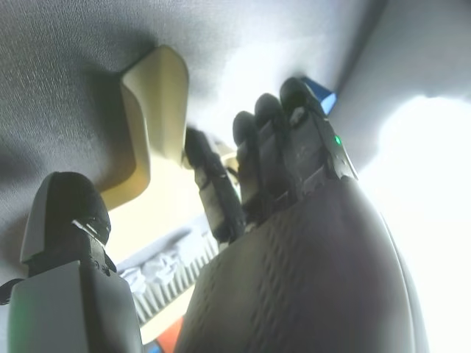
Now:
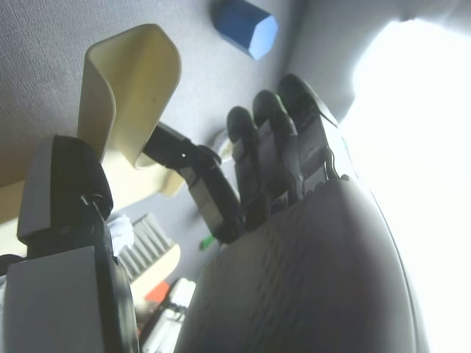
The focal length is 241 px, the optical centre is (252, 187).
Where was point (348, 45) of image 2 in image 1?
[379, 109]
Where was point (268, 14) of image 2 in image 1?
[330, 92]
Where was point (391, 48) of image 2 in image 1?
[414, 116]
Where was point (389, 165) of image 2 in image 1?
[409, 207]
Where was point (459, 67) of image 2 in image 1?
out of view
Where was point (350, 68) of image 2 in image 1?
[379, 126]
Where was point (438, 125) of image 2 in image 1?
[452, 177]
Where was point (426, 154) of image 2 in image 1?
[441, 199]
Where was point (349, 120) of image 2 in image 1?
[374, 168]
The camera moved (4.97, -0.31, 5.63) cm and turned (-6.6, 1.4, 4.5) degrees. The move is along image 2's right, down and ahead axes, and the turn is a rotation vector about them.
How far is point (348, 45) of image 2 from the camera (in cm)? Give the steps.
In image 1: (379, 109)
Lens distortion: small
With the camera's turn undone = (379, 109) rotated by (6.6, -1.4, -4.5) degrees = (370, 68)
Parallax in y = 68 - 45 = 23 px
Pixels from centre = 68 - 187 = -119 px
Depth = (focal length * move down - pixels from centre * move ahead) / parallax = (241 * (-0.31) - (-119) * 5.63) / 23 = (-74.71 - (-669.97)) / 23 = 595.26 / 23 = 25.9 cm
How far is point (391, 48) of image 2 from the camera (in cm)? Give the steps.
In image 1: (414, 116)
Lens distortion: small
With the camera's turn undone = (414, 116) rotated by (6.6, -1.4, -4.5) degrees = (405, 73)
Parallax in y = 73 - 48 = 25 px
Pixels from centre = 73 - 187 = -114 px
Depth = (focal length * move down - pixels from centre * move ahead) / parallax = (241 * (-0.31) - (-114) * 5.63) / 25 = (-74.71 - (-641.82)) / 25 = 567.11 / 25 = 22.7 cm
